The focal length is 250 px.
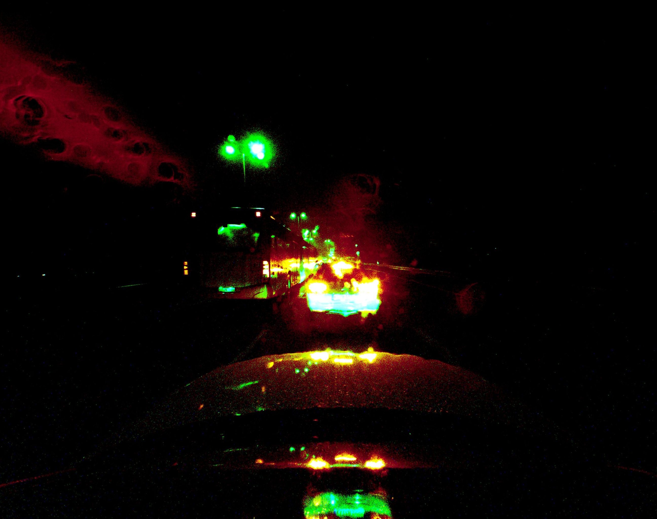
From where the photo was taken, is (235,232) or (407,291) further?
(407,291)

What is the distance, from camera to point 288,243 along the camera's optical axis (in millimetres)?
10220

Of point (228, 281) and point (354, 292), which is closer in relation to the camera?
point (354, 292)

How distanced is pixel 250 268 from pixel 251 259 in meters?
0.27

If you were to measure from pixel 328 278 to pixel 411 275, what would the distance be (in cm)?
1532

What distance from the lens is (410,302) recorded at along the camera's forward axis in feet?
27.7

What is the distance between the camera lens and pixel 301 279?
14.2 meters

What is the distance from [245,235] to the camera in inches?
281

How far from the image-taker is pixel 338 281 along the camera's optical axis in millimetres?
5582

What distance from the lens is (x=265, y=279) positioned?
712 centimetres

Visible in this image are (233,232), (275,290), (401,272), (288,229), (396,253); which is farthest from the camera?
(396,253)

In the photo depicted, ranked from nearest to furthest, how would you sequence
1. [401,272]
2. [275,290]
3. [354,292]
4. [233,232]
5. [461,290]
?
1. [354,292]
2. [233,232]
3. [275,290]
4. [461,290]
5. [401,272]

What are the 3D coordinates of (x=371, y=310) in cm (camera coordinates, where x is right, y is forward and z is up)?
(87, 555, -116)

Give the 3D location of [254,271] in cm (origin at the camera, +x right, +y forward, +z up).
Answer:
(-226, 709, -38)

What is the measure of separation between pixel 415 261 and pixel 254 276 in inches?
1011

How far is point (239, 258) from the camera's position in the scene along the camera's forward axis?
707 centimetres

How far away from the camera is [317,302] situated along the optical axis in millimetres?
5508

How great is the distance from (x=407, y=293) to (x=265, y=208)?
6.94m

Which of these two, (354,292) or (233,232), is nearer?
(354,292)

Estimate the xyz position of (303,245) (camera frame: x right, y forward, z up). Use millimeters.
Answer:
(-1850, 15256, 772)

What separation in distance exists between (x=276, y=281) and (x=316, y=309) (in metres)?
2.86

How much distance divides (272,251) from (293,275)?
4155mm

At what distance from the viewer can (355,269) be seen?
5690mm
